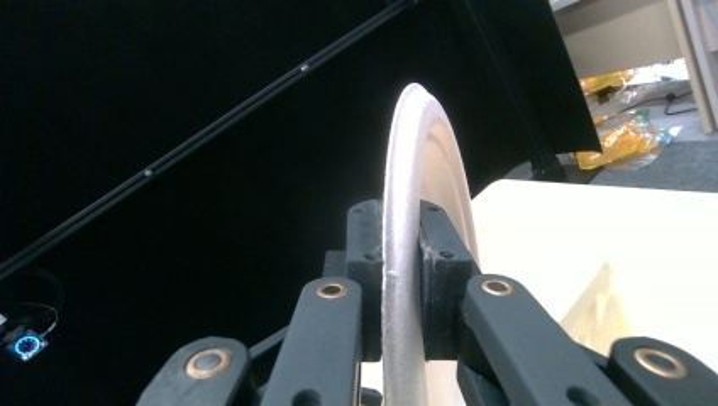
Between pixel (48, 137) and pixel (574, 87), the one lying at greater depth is pixel (574, 87).
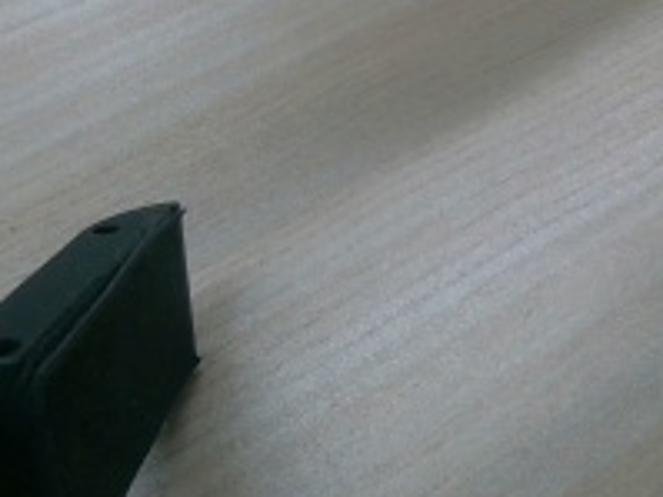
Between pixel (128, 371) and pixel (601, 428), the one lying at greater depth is pixel (601, 428).
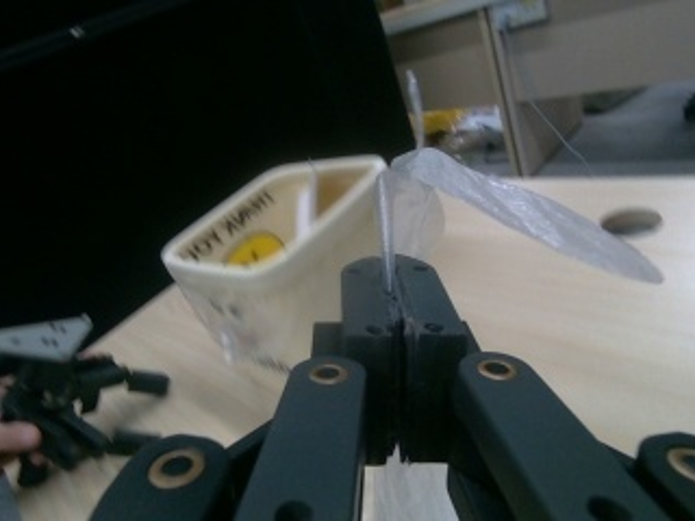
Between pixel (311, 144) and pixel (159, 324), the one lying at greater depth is pixel (311, 144).
